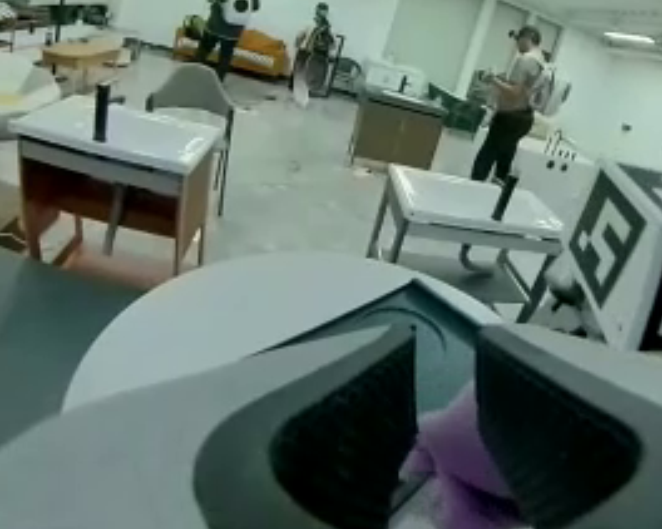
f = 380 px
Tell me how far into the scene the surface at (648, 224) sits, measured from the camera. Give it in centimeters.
About 11.7 centimeters.

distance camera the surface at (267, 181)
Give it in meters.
About 2.825 meters.

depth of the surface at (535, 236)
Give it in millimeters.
About 1279 millimeters.

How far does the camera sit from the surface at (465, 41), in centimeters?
About 391.2 centimeters.

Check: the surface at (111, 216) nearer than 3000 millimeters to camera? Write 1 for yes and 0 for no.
1

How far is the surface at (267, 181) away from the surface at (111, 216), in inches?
About 61.2 inches.

